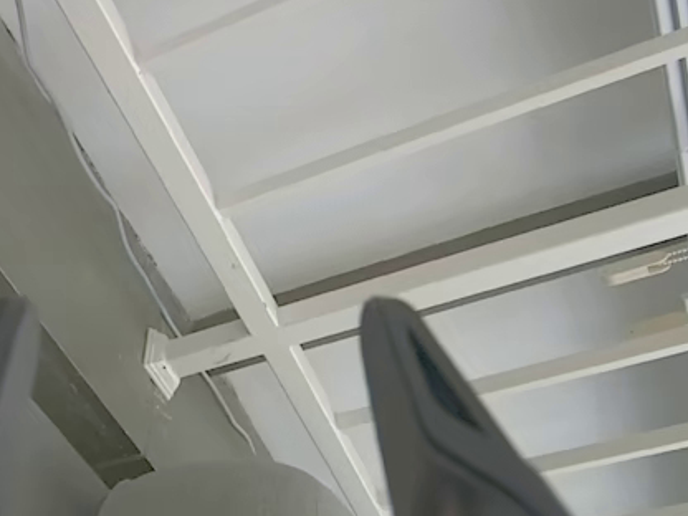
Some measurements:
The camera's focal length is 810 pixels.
### Which has the lower depth value, the spot at (363, 275) or the spot at (76, 205)?
the spot at (76, 205)

